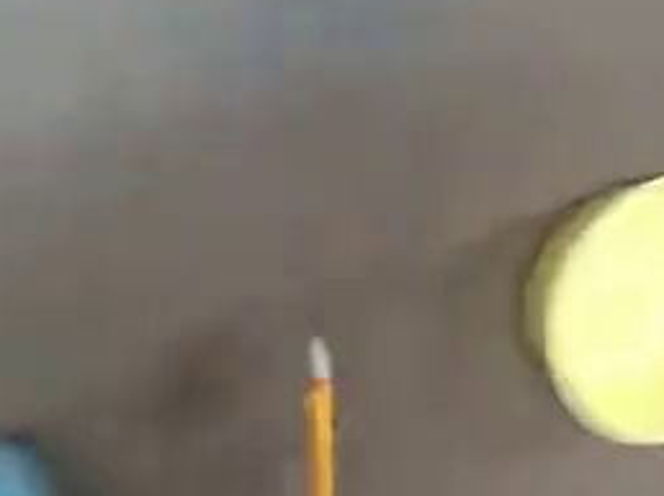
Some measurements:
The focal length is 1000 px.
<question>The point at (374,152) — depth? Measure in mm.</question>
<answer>418 mm</answer>
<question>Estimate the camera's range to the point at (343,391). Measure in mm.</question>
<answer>433 mm</answer>
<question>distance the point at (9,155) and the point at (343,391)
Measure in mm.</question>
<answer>166 mm</answer>
